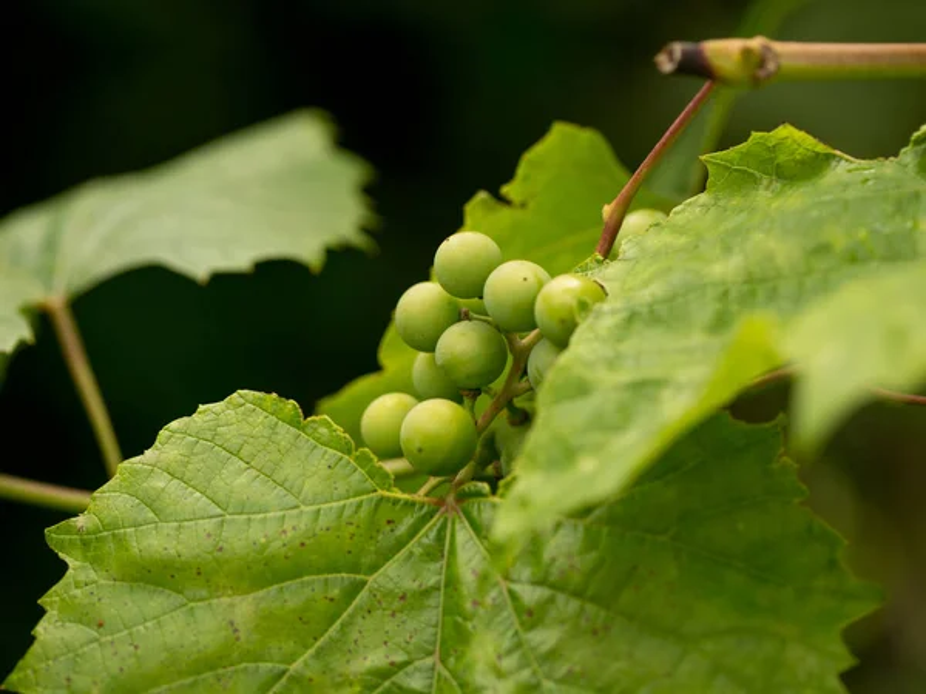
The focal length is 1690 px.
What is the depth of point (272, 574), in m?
0.219
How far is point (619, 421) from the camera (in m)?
0.183
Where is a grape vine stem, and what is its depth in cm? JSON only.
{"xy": [84, 380], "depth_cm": 32.3}
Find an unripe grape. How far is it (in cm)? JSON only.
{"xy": [439, 437], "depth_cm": 22.3}
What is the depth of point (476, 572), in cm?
21.8
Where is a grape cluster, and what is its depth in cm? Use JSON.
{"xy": [473, 349], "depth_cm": 22.6}
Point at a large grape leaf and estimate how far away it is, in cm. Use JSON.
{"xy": [522, 232], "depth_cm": 28.1}
